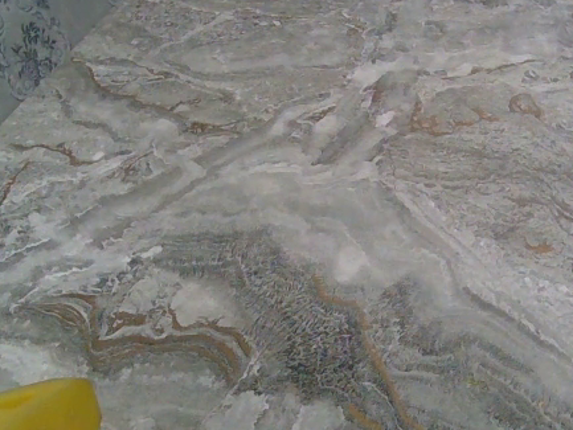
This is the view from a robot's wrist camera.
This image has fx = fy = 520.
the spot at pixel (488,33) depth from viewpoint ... 25.1 cm
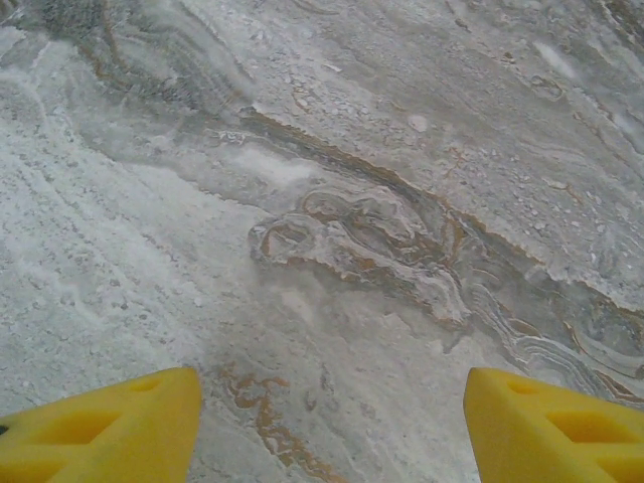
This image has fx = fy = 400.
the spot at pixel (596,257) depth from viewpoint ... 20.5 cm
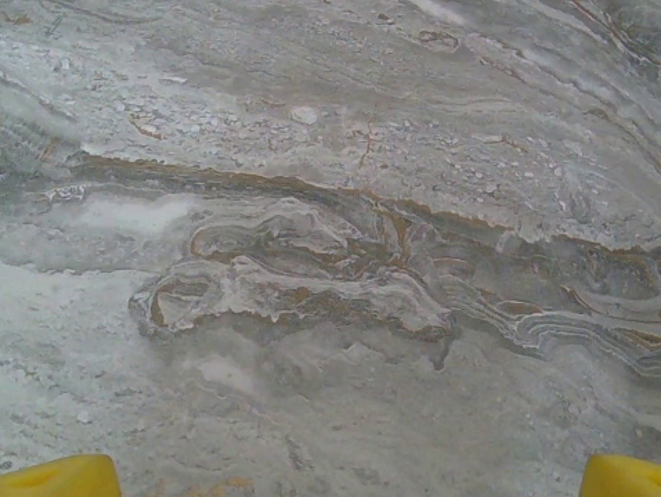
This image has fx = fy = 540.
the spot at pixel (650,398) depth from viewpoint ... 18.6 cm
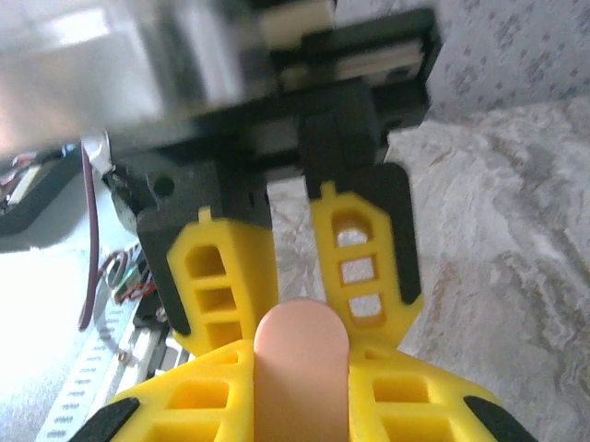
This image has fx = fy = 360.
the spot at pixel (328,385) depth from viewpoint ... 7.8 cm
